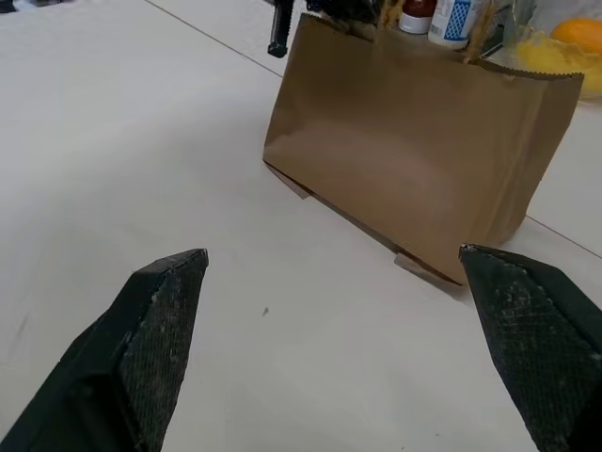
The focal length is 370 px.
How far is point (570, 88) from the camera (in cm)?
22.1
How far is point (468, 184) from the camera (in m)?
0.236
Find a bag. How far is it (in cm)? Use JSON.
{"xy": [413, 140], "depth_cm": 25.5}
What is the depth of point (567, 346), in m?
0.063
